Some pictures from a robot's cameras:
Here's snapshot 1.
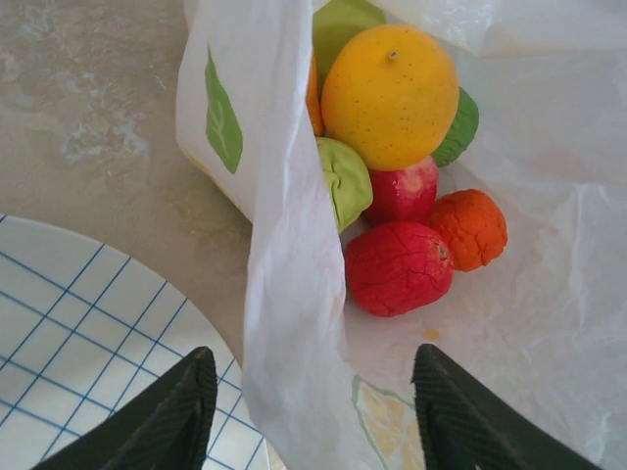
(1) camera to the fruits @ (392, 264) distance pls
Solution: 22.0 cm
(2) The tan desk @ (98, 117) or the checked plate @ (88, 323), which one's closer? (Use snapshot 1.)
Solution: The checked plate
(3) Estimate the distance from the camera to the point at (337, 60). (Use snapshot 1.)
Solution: 21.3 cm
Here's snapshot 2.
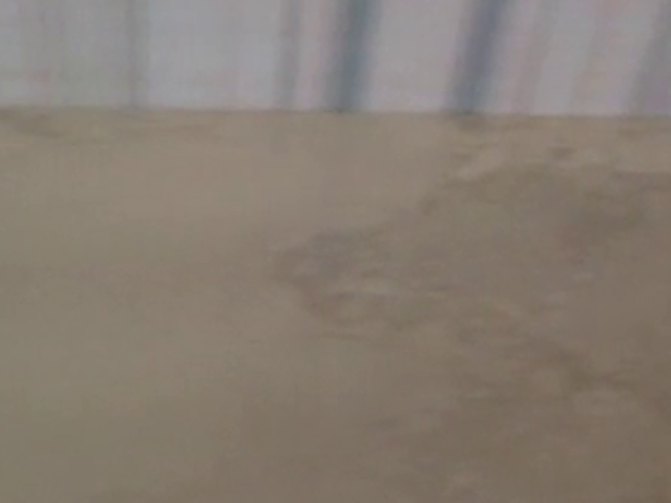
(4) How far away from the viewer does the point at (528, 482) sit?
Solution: 41.6 cm
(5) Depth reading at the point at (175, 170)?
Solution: 54.9 cm
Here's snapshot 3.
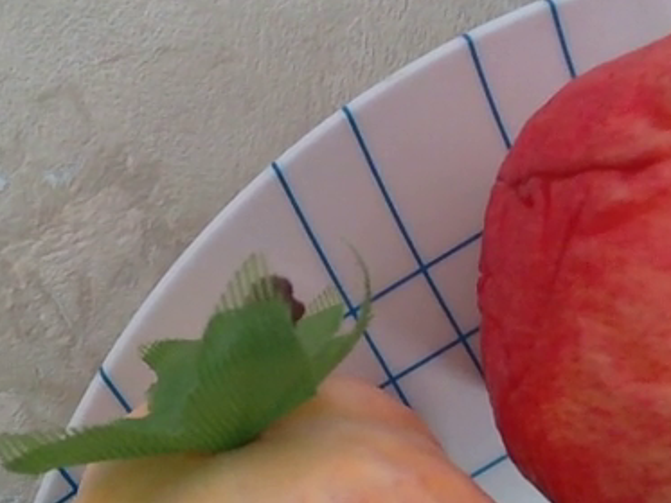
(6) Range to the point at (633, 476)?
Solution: 6.4 cm
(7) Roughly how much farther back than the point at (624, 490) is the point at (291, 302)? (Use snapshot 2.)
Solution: 6.6 cm
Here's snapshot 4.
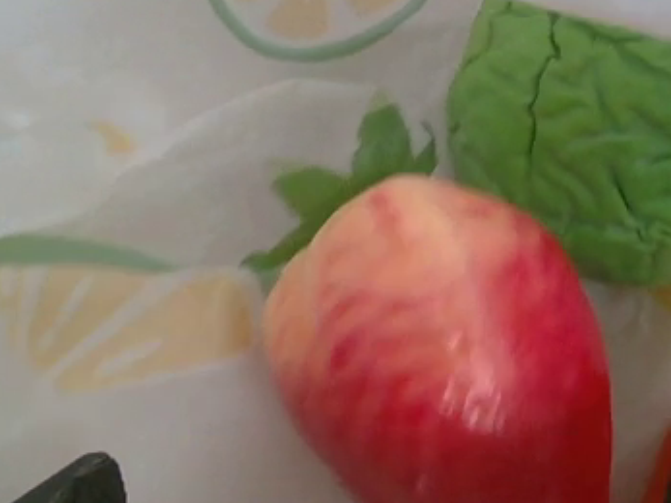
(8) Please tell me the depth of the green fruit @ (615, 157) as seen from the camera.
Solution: 12.3 cm
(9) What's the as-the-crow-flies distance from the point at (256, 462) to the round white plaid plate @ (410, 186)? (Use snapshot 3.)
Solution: 5.1 cm
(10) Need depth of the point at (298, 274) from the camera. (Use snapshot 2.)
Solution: 49.9 cm
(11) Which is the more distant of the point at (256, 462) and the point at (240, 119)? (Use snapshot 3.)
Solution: The point at (240, 119)
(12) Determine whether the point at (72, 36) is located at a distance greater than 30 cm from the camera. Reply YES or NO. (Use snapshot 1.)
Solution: NO
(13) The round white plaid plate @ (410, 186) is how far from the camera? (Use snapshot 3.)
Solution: 10.4 cm
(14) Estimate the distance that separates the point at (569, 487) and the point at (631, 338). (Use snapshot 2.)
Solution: 11.1 cm
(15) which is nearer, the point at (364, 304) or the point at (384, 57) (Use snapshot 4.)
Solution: The point at (364, 304)
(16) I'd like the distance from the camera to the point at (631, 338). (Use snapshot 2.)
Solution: 49.1 cm
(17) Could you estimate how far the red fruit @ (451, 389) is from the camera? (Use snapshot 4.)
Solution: 10.5 cm
